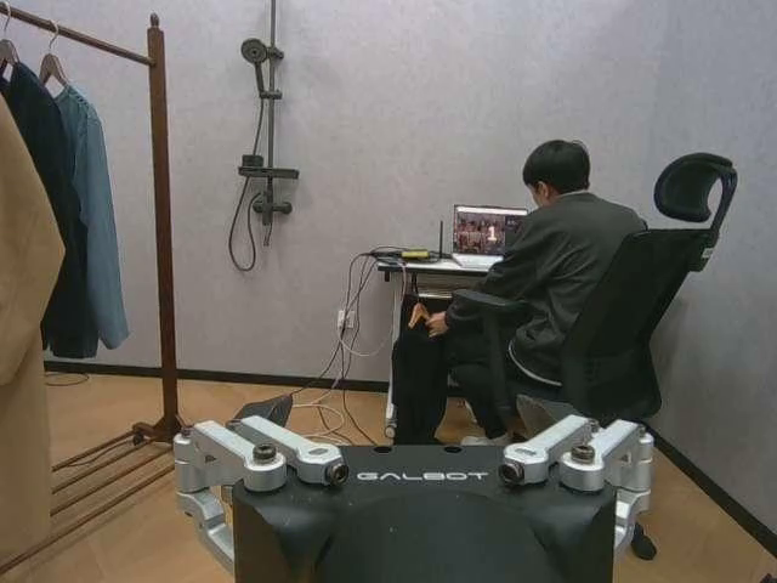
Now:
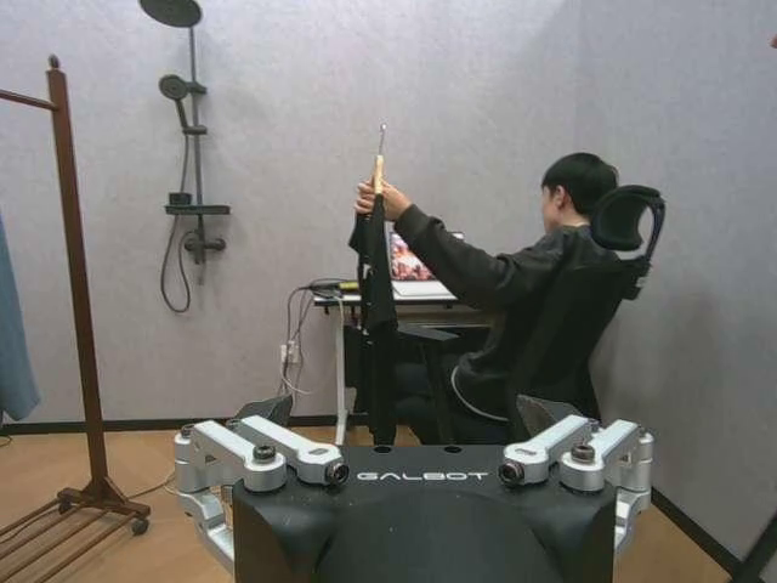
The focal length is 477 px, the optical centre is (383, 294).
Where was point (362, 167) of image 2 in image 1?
[431, 138]
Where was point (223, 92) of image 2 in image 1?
[300, 58]
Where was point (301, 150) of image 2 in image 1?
[371, 118]
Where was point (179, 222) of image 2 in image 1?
[249, 184]
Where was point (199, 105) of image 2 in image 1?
[276, 69]
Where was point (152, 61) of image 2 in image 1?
[234, 25]
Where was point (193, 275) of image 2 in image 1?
[260, 236]
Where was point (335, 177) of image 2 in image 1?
[403, 148]
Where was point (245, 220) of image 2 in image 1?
[313, 185]
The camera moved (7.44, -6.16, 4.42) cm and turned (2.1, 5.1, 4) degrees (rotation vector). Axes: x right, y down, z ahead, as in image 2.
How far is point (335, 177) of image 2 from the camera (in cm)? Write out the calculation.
In image 1: (403, 148)
Lens distortion: small
Corrected for the turn = (403, 148) rotated by (-2.1, -5.1, -4) degrees = (351, 167)
Shift in x = 351 - 335 = 16 px
Pixels from centre = 351 - 383 = -32 px
Depth = (focal length * move right - pixels from centre * move ahead) / shift = (477 * 7.44 - (-32) * 4.42) / 16 = (3548.88 - (-141.44)) / 16 = 3690.32 / 16 = 230.6 cm
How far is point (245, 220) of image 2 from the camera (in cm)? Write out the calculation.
In image 1: (313, 185)
Lens distortion: small
Corrected for the turn = (313, 185) rotated by (-2.1, -5.1, -4) degrees = (263, 208)
Shift in x = 263 - 245 = 18 px
Pixels from centre = 263 - 383 = -120 px
Depth = (focal length * move right - pixels from centre * move ahead) / shift = (477 * 7.44 - (-120) * 4.42) / 18 = (3548.88 - (-530.4)) / 18 = 4079.28 / 18 = 226.6 cm
